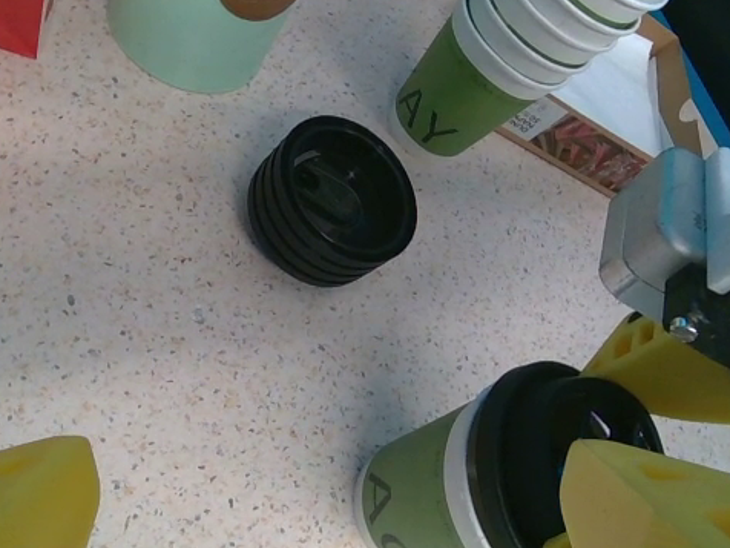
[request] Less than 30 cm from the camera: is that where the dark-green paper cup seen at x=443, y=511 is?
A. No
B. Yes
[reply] B
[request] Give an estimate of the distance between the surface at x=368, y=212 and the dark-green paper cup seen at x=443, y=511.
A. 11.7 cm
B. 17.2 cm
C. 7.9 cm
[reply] B
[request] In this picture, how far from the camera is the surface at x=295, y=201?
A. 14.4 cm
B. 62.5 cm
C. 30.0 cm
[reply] C
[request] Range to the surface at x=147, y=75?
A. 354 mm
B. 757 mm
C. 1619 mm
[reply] A
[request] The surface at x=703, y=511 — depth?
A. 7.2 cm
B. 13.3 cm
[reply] A
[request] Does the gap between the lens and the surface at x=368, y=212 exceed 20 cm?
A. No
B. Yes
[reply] B
